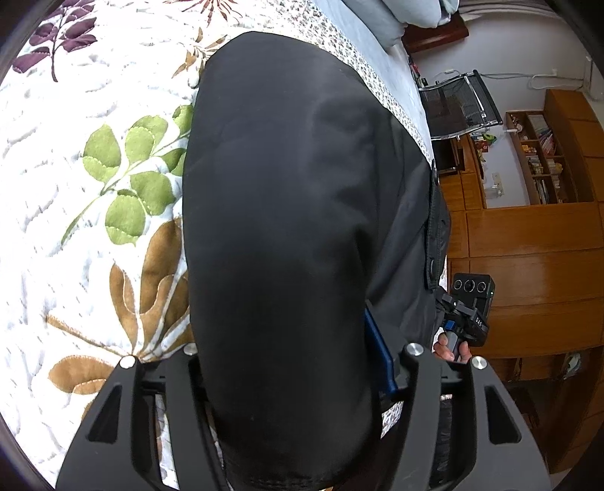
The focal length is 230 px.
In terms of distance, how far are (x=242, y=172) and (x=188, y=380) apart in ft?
0.24

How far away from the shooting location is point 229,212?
0.07 m

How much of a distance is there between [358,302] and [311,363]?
3.1cm

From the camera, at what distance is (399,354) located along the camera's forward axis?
77 mm

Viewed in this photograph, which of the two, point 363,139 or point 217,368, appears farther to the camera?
point 363,139

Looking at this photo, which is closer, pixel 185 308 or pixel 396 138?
pixel 185 308

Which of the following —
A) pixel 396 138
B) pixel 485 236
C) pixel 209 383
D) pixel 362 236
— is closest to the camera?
pixel 209 383

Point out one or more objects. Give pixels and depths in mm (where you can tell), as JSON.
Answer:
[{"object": "black pants", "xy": [279, 226], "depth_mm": 75}, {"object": "quilt", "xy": [76, 233]}]

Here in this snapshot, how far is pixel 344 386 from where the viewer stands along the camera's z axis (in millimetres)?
76

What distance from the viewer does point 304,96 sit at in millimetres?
90

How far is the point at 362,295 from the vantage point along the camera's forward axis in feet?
0.30

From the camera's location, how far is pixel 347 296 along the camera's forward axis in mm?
84

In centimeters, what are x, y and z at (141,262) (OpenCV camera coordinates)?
(-7.3, 0.6, 8.7)

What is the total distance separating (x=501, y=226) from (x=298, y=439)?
2.02 m

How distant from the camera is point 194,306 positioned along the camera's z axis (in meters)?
0.07

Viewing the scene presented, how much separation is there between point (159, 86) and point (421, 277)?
228mm

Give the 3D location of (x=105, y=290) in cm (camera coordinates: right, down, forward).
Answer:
(-8.5, 1.8, 7.1)

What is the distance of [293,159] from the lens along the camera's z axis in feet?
0.27
